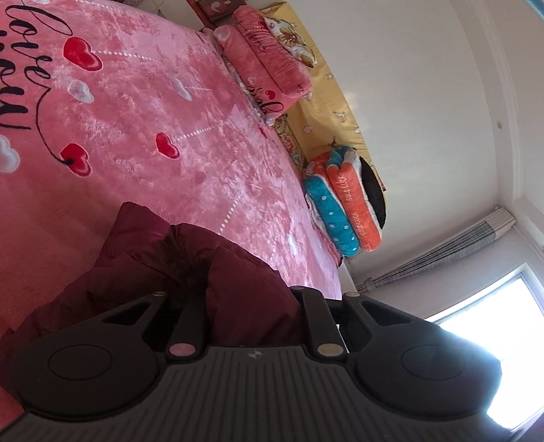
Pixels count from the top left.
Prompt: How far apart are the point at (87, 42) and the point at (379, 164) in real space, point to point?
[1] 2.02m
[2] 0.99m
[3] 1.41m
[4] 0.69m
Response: [1]

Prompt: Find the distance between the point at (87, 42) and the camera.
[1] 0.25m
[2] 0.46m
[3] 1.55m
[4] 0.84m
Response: [1]

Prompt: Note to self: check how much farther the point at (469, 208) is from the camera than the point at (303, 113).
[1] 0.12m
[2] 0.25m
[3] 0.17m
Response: [2]

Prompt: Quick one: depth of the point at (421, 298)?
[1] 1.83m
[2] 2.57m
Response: [1]

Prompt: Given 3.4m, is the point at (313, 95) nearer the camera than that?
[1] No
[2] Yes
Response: [2]

